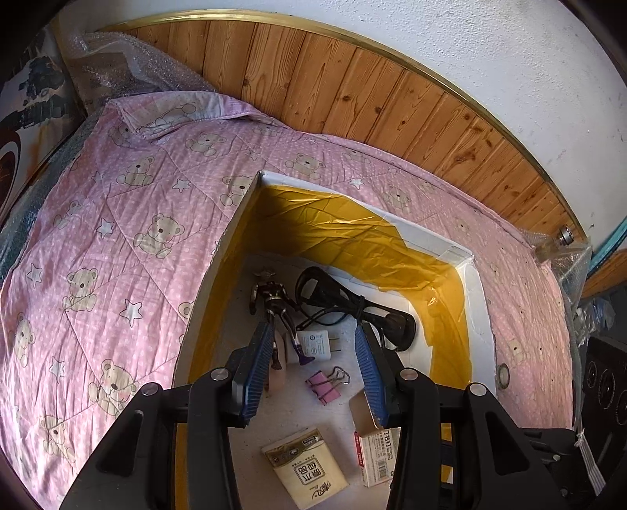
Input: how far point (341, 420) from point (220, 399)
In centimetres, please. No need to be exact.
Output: 19 cm
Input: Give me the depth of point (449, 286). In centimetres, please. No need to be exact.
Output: 24 cm
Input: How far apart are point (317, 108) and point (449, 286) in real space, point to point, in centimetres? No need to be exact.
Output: 40 cm
